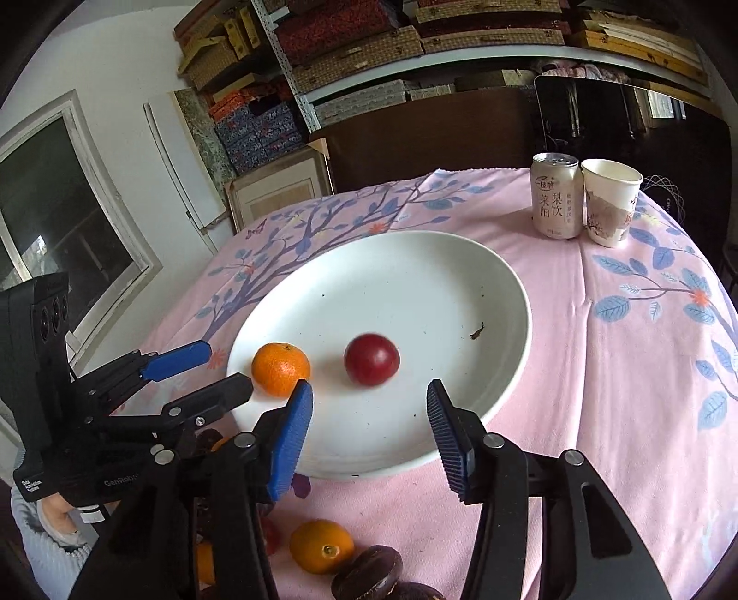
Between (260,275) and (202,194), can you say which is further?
(202,194)

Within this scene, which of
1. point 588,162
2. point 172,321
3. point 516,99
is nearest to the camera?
point 588,162

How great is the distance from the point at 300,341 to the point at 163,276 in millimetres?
1260

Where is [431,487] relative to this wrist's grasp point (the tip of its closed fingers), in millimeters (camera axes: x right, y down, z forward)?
(35, 67, 16)

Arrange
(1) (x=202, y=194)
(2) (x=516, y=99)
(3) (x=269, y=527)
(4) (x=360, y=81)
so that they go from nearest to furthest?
(3) (x=269, y=527) → (2) (x=516, y=99) → (4) (x=360, y=81) → (1) (x=202, y=194)

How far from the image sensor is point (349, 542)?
0.382ft

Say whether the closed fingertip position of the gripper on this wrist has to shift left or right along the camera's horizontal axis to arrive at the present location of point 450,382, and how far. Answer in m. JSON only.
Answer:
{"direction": "right", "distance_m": 0.054}

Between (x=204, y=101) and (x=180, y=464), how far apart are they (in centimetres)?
180.9

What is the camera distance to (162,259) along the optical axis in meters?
1.083

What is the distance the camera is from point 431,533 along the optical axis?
0.124 m

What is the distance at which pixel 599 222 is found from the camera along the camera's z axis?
0.705 ft

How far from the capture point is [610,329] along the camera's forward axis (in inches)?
6.47

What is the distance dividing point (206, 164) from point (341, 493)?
1640 mm

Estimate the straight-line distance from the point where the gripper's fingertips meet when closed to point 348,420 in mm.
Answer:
75

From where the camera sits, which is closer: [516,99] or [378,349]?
[378,349]

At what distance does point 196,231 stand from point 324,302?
1.338m

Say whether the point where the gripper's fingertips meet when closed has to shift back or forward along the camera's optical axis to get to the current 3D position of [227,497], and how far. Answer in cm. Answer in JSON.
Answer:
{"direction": "back", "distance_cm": 7.8}

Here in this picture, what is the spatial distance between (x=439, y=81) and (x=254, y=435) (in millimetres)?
1302

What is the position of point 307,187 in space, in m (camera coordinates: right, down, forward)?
(-0.278, -0.557, 1.136)

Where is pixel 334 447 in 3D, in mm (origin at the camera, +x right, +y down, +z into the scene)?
(-25, 90, 176)

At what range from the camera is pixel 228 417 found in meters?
0.233

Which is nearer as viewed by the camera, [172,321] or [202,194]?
[172,321]

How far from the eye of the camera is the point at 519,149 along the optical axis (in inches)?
30.76

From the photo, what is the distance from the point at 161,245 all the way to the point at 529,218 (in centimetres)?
145.1

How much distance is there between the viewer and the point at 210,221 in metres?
1.298

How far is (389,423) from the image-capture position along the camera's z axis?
0.179 meters

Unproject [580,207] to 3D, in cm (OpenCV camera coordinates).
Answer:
(22.7, -11.6, 23.0)
